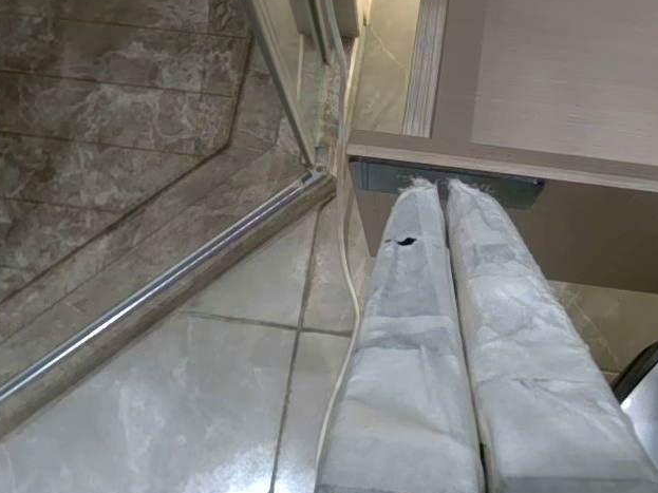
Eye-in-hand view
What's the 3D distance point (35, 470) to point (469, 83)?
56.9 centimetres

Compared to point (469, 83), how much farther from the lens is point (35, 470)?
20.4 centimetres

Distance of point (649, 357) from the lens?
47.7 centimetres

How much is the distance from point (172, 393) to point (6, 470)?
18.0 centimetres

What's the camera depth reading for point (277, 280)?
74.4 centimetres

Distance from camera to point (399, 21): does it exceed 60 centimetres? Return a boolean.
True

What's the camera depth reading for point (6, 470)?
72.0 centimetres

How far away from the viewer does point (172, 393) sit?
72.4 centimetres

